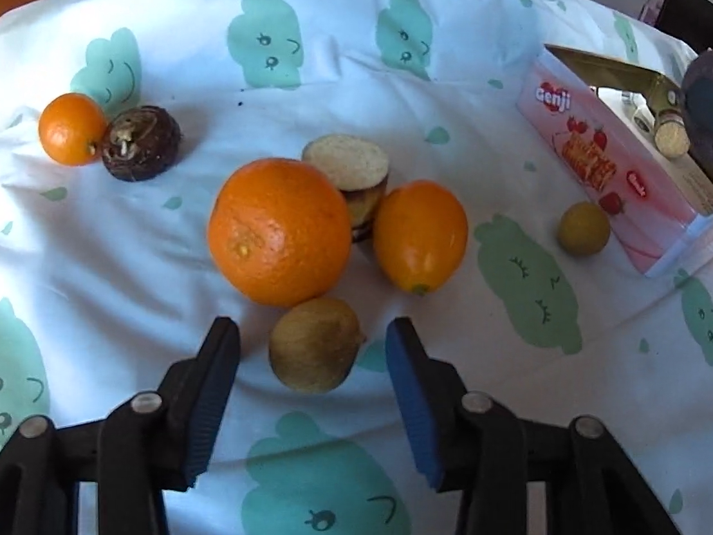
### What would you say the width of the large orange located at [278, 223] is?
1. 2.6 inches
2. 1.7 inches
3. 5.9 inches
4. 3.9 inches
2.

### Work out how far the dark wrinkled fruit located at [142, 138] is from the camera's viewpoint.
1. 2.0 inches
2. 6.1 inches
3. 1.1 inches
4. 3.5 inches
2.

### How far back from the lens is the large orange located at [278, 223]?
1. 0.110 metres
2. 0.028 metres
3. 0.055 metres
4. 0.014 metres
1.

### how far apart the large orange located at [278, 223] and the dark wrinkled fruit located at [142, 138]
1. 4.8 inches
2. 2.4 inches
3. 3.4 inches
3.

